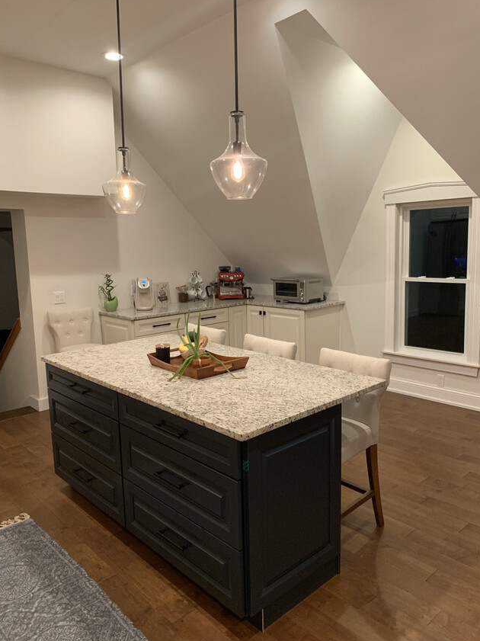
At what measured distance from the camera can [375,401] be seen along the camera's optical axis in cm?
264

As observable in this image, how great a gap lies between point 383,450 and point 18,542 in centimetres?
246

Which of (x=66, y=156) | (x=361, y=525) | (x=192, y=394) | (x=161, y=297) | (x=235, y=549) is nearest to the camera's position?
(x=235, y=549)

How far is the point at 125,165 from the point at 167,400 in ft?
4.75

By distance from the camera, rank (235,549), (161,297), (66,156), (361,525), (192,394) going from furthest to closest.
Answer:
(161,297)
(66,156)
(361,525)
(192,394)
(235,549)

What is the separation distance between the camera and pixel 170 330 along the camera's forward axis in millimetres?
5131

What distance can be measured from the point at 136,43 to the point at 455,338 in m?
3.75

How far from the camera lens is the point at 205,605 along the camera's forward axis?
84.6 inches

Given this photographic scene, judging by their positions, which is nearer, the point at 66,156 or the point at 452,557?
the point at 452,557

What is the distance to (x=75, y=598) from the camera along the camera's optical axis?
2.23m

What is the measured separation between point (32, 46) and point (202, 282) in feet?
9.80

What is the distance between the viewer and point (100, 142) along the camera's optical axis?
183 inches

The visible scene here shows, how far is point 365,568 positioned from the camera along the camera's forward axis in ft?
7.79

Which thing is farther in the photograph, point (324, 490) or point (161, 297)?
point (161, 297)

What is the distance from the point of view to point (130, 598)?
7.25ft

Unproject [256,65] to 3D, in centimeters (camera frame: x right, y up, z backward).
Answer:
(12, 188, -365)

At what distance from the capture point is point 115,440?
259 cm

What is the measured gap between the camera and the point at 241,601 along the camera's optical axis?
193cm

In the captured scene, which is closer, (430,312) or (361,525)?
(361,525)

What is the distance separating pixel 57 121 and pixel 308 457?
3758 millimetres

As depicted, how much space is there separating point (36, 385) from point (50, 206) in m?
1.75

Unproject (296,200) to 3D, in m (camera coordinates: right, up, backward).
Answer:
(0.52, 1.12, -4.64)

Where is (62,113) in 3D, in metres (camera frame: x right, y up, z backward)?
(-1.57, 1.83, -4.39)
